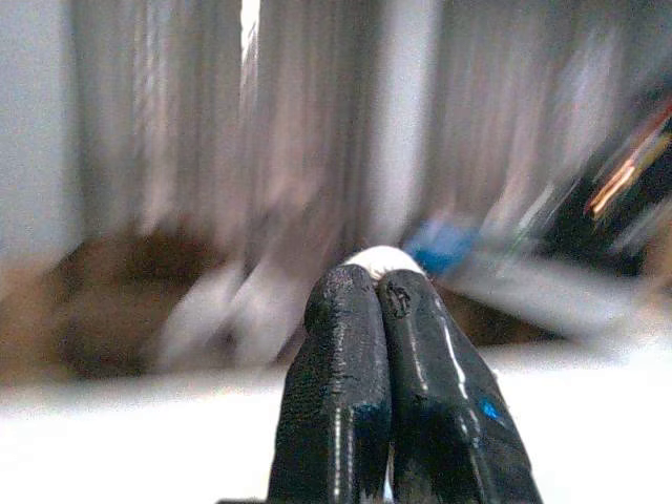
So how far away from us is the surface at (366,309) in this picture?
About 3.0 inches.
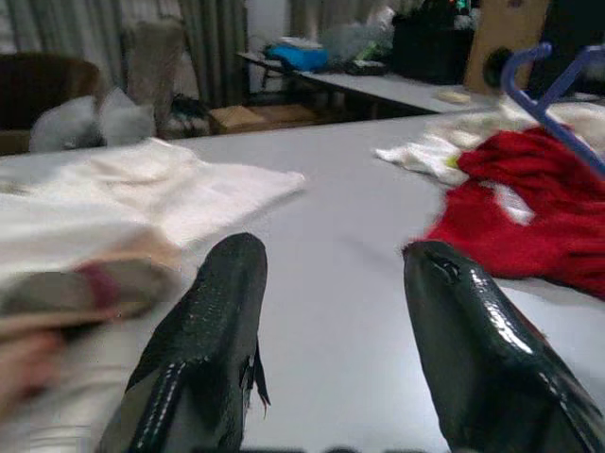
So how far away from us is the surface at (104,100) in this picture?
About 43.9 inches.
